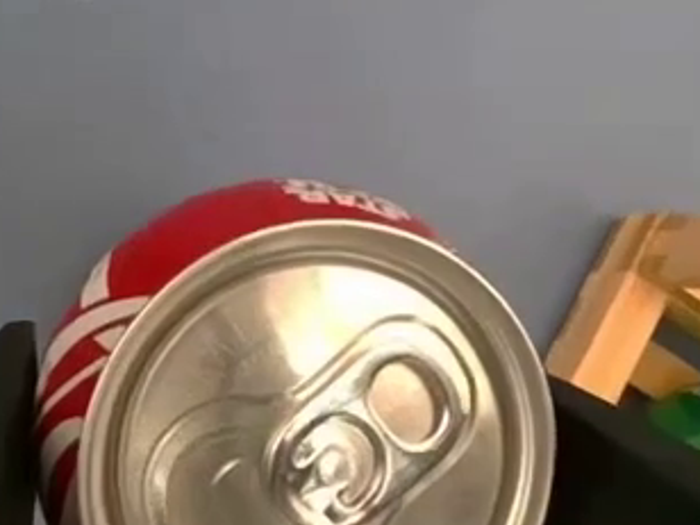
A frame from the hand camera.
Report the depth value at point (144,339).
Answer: 0.076 m
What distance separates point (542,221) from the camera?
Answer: 0.224 m
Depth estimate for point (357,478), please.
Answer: 0.082 m
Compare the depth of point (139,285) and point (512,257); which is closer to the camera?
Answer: Point (139,285)
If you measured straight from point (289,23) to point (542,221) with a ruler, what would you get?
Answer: 0.092 m
